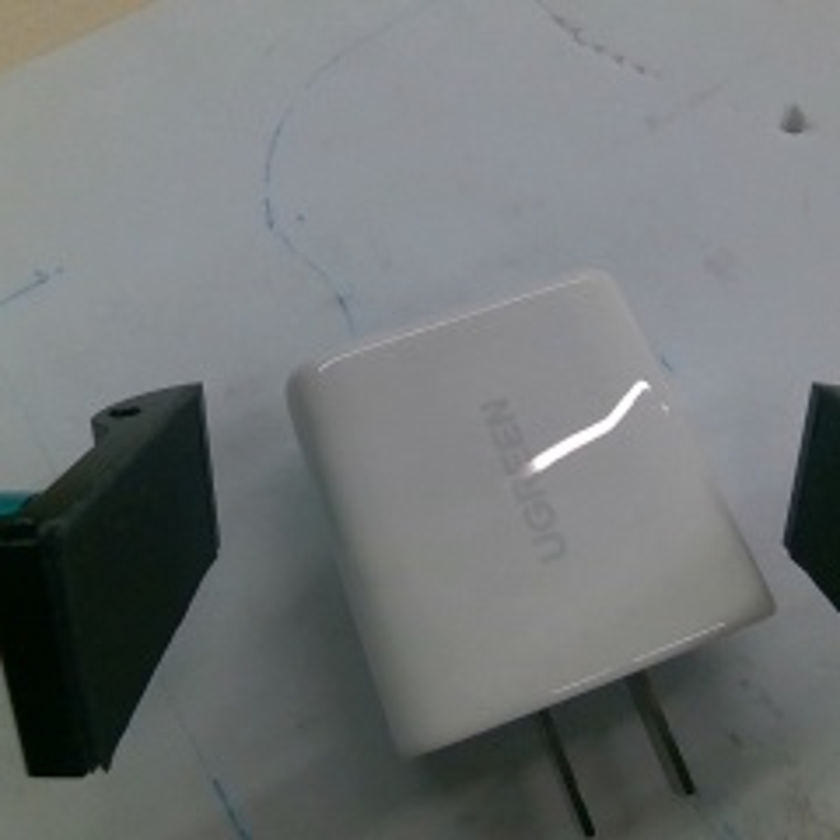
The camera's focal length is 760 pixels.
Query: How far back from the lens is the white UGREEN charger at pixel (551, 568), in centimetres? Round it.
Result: 9 cm
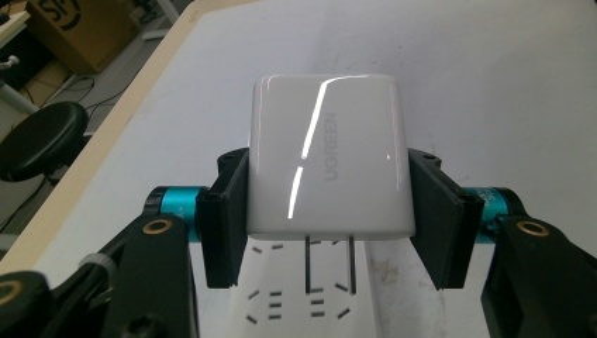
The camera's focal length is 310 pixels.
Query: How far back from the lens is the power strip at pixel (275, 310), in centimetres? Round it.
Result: 18 cm
